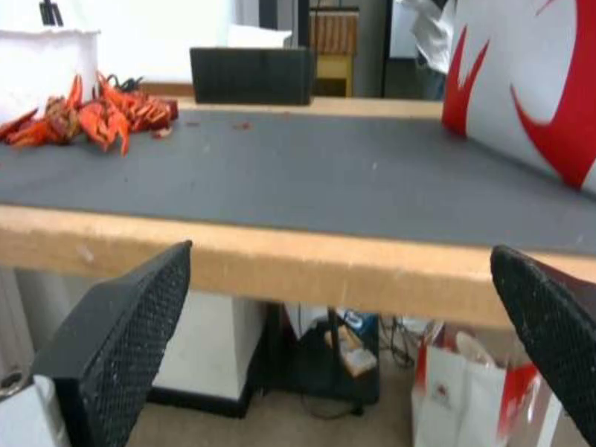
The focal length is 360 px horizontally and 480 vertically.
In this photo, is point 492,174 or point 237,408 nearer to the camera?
point 492,174

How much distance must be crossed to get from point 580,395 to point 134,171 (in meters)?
0.327

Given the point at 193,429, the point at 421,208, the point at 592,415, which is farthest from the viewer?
the point at 193,429

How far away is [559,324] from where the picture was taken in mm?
86

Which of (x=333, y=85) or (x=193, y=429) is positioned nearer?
(x=193, y=429)

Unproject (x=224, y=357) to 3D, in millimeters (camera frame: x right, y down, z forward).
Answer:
(-224, 308, 1096)

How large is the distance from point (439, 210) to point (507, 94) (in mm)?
166

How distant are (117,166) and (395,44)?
2263 mm

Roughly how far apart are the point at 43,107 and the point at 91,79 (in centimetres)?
7.7

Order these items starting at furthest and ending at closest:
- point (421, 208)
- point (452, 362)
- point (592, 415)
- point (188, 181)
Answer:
point (452, 362)
point (188, 181)
point (421, 208)
point (592, 415)

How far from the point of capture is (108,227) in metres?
0.227

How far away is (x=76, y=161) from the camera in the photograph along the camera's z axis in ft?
1.145

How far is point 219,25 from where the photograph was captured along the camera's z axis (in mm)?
906

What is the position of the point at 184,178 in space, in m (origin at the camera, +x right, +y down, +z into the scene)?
(-0.094, -0.028, 0.306)

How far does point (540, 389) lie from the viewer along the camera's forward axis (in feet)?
2.838

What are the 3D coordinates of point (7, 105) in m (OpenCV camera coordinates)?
(-0.348, -0.106, 0.445)

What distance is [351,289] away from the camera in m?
0.194

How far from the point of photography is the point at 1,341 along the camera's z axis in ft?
3.339

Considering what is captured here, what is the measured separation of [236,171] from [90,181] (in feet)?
0.387

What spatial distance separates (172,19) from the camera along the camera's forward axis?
0.878m

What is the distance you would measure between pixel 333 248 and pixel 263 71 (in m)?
0.535

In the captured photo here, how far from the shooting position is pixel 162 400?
1166 millimetres

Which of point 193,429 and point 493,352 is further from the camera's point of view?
point 193,429
